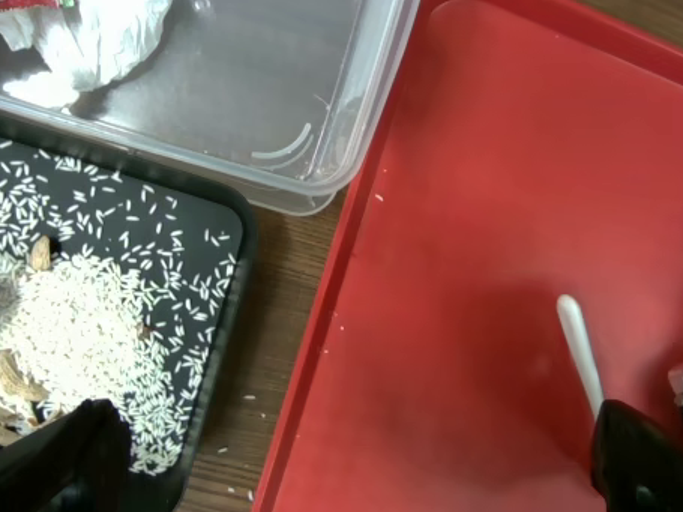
Question: Give me the range from the camera to the point at column 231, row 71. (in centimeters) Roughly is fine. Number only.
Answer: 28

Question: Give the 3D distance separating the point at column 541, row 60 and the point at column 451, row 144. (in centimeters) Roughly is fine. Number only.
Answer: 8

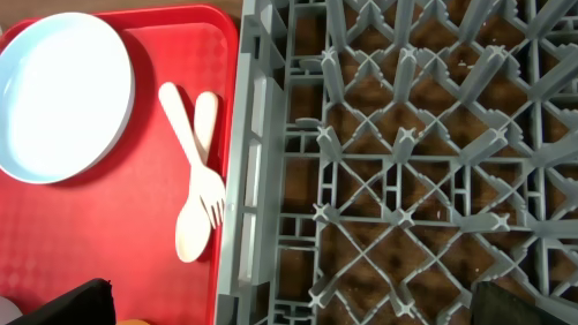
Question: Give me the range from the camera to the point at column 22, row 201. (in centimeters) Roughly is fine. Number only.
Answer: 40

Question: Give the 3D distance separating the point at column 350, row 168 and the point at column 124, row 140. (in centimeters) Roughly is fine. Number only.
Answer: 23

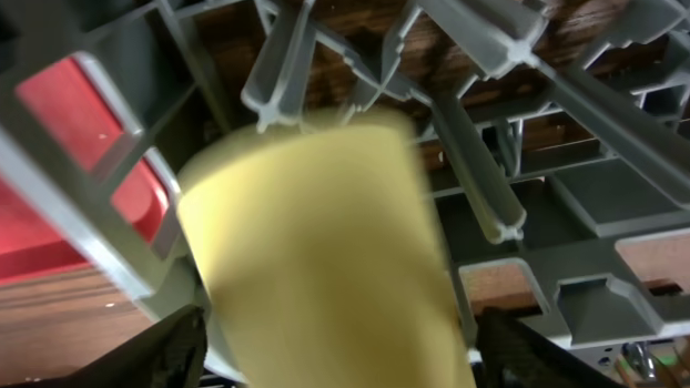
Question: Give me the range from the camera to the point at column 609, row 235. (in centimeters) Roughly is fine. Number only.
Answer: 15

Question: Give the 3D distance separating the point at column 85, row 278 and the point at column 600, row 186. (in centimeters) Roughly is fine. Number only.
Answer: 33

